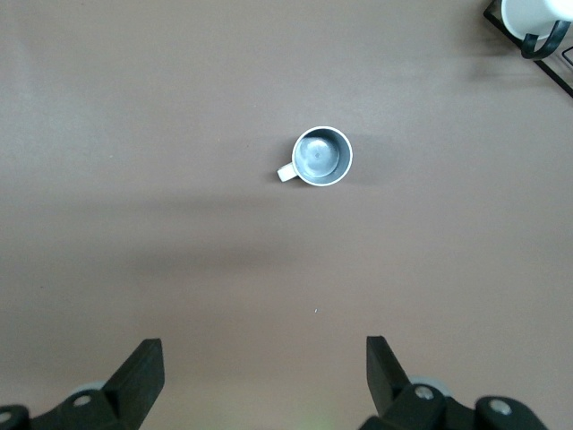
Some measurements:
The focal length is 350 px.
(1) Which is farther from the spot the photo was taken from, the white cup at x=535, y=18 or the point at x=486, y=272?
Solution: point at x=486, y=272
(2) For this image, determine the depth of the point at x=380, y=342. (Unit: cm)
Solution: 13.8
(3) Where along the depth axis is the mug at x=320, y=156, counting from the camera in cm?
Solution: 57.1
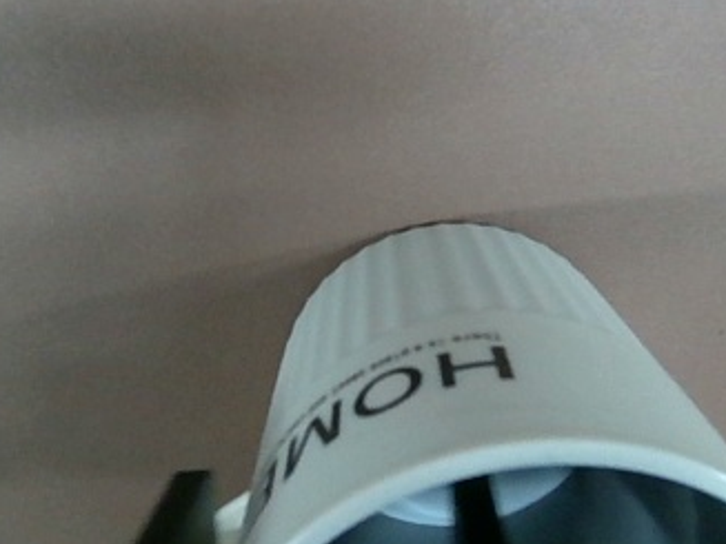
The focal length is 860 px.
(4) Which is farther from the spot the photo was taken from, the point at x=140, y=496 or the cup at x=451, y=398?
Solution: point at x=140, y=496
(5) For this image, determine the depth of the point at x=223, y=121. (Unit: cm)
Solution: 18.1
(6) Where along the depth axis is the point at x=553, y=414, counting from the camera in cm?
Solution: 10.9
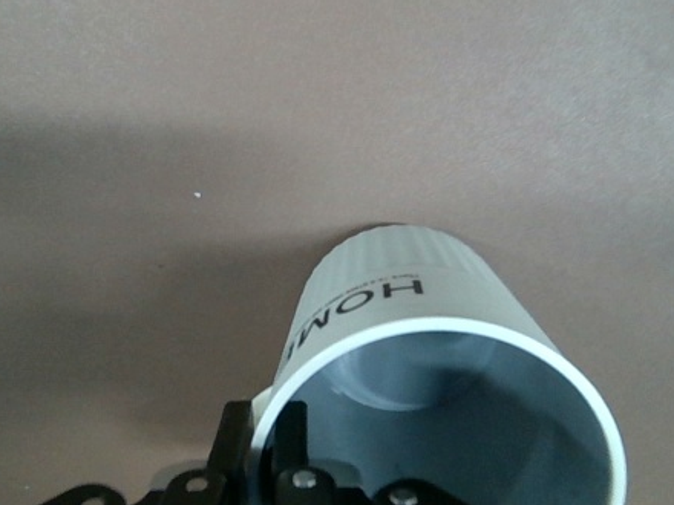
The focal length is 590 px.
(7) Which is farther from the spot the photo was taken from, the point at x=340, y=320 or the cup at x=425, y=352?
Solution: cup at x=425, y=352
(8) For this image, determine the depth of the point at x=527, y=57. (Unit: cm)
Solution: 21.5
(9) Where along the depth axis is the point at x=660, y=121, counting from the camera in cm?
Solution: 21.9
